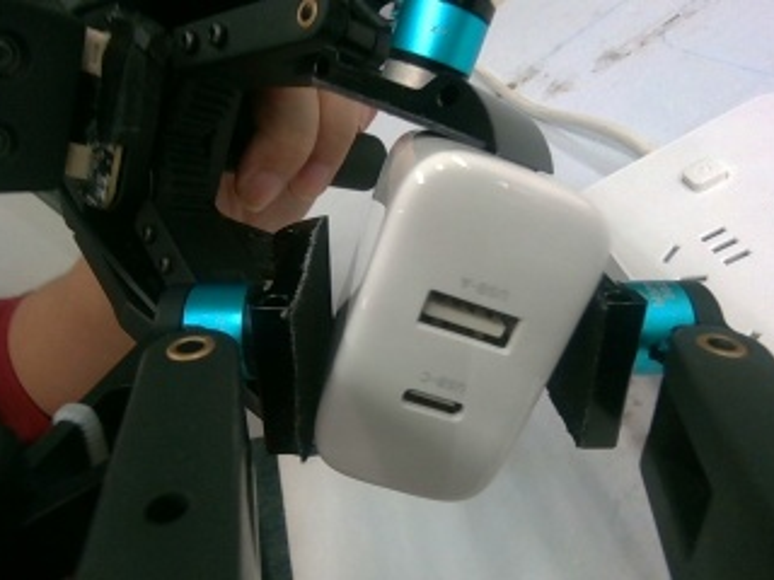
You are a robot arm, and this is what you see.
In the photo, the smaller USB-C port seen at [414, 397] appears, relative to the white power strip seen at [753, 211], more to the left.
Left/right direction to push the white power strip seen at [753, 211] to the USB-A port seen at [453, 315]: left.
direction to move the white power strip seen at [753, 211] to reach the charger seen at [484, 247], left or right: left
the depth move for the smaller USB-C port seen at [414, 397] to reach the white power strip seen at [753, 211], relative to the camera, is farther
